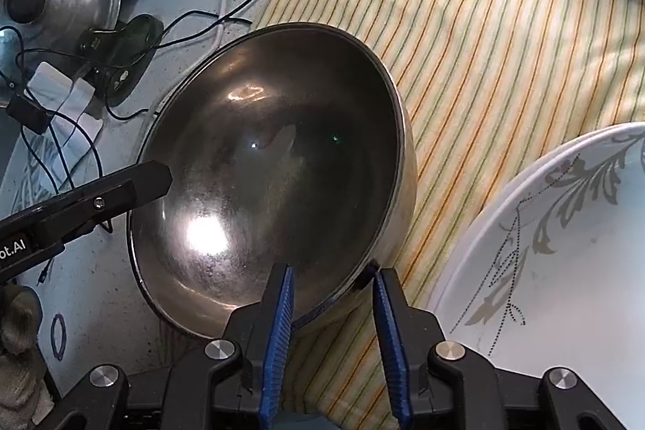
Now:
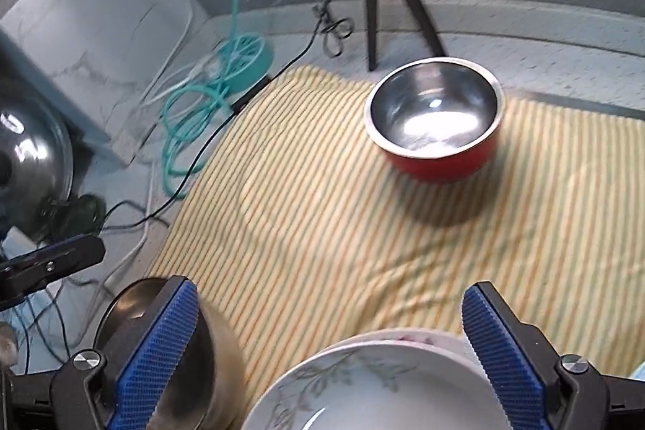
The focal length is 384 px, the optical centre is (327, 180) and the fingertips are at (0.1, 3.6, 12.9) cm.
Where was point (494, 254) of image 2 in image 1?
out of view
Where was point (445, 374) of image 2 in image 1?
out of view
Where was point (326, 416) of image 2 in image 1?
[572, 263]
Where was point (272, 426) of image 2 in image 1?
[488, 284]
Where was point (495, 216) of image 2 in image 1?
out of view
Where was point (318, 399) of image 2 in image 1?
[564, 232]
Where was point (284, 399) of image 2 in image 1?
[518, 229]
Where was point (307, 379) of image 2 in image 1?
[561, 188]
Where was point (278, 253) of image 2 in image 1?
[440, 24]
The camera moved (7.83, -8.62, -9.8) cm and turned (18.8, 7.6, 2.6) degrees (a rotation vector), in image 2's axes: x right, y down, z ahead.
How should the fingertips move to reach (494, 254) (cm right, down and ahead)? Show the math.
In image 1: out of view, so can't triangulate
Depth by eye: about 25.8 cm
Right of the camera: about 12.2 cm
Down from the camera: about 5.4 cm
From the fingertips = (right, down, depth) - fingertips = (12.2, 5.4, 25.8) - (0.1, 3.6, 12.9) = (12.1, 1.8, 12.9) cm
Would closing now pinch that exact spot? no
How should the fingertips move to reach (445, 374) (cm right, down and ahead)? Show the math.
In image 1: out of view, so can't triangulate
Depth by eye: about 19.2 cm
Right of the camera: about 6.7 cm
Down from the camera: about 11.1 cm
From the fingertips = (right, down, depth) - fingertips = (6.7, 11.1, 19.2) - (0.1, 3.6, 12.9) = (6.6, 7.5, 6.3) cm
Would closing now pinch that exact spot? no
